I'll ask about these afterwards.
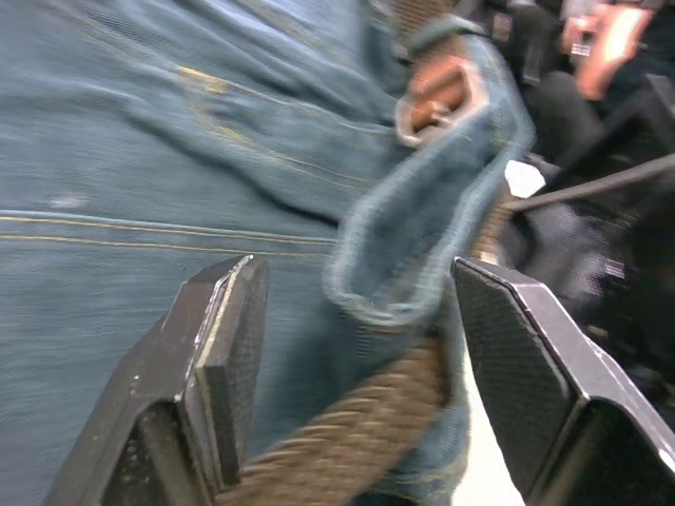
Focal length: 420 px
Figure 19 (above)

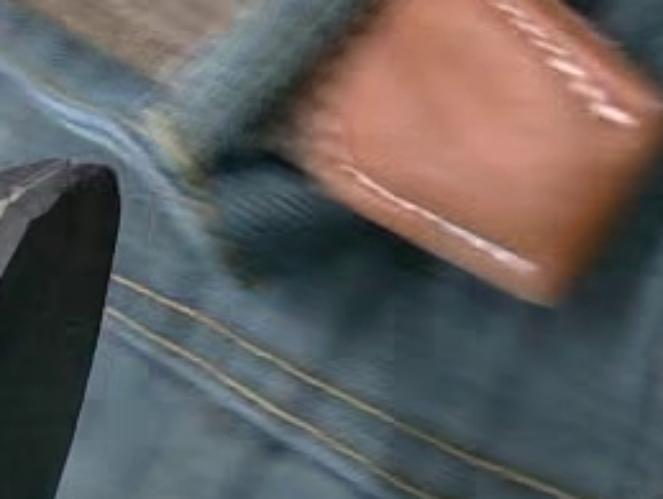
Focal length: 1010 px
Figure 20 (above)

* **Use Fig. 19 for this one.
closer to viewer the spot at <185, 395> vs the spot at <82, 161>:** the spot at <185, 395>
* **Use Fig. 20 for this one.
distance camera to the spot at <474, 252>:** 10.1 cm
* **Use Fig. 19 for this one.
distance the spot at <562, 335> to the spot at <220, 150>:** 16.3 cm
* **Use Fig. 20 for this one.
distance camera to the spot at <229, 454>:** 11.1 cm
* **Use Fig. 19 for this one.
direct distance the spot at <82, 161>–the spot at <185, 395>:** 14.4 cm
